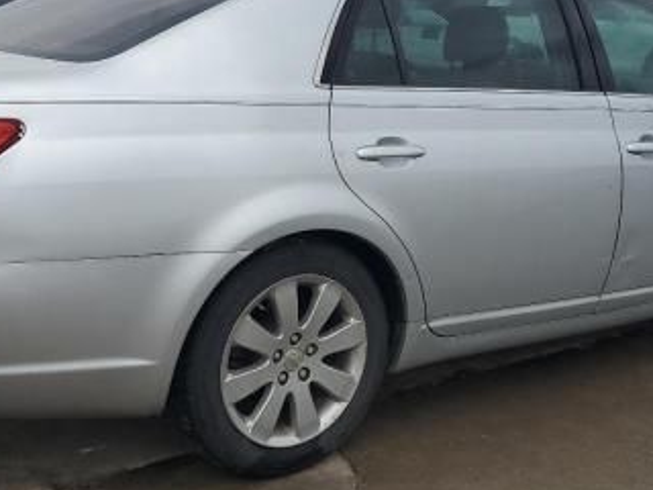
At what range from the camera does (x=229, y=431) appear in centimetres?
308

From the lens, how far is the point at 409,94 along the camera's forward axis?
332 centimetres

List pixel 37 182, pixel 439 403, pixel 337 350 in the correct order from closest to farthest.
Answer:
pixel 37 182 < pixel 337 350 < pixel 439 403

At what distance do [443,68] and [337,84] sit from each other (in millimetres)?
431

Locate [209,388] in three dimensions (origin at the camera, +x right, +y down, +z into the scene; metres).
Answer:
(-0.30, 0.37, 3.00)

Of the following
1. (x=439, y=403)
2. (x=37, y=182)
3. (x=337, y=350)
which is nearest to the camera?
(x=37, y=182)

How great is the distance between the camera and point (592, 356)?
442cm

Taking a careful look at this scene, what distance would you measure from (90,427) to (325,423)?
75 centimetres

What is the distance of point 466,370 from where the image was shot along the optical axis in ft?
13.8

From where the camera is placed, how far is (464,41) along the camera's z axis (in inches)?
140

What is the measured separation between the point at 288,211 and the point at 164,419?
93cm

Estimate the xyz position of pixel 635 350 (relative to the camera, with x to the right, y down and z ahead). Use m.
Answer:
(1.21, 0.41, 4.52)

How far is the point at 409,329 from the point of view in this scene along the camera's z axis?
11.1 feet

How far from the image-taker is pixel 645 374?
4.24 metres

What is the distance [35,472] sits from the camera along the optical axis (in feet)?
10.6

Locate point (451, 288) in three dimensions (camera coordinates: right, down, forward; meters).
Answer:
(0.37, 0.13, 3.44)

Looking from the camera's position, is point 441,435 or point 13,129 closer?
point 13,129

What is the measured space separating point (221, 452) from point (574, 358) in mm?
1787

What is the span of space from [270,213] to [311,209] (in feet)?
0.41

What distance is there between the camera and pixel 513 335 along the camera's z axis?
3705 mm

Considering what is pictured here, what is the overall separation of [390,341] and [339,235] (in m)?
0.43

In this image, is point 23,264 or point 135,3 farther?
point 135,3
